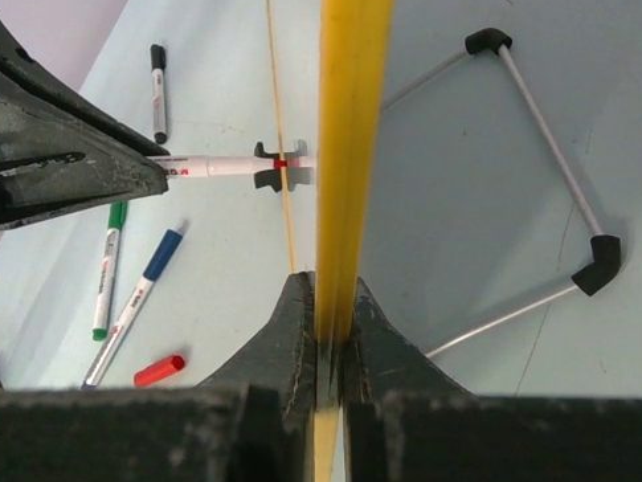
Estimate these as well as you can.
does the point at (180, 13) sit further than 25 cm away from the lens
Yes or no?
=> yes
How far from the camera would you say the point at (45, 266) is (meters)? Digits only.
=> 0.595
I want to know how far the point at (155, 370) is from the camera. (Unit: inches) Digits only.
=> 15.4
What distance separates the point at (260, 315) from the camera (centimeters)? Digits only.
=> 34.9
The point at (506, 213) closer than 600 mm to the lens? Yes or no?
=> yes
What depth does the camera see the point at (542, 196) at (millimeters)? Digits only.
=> 247
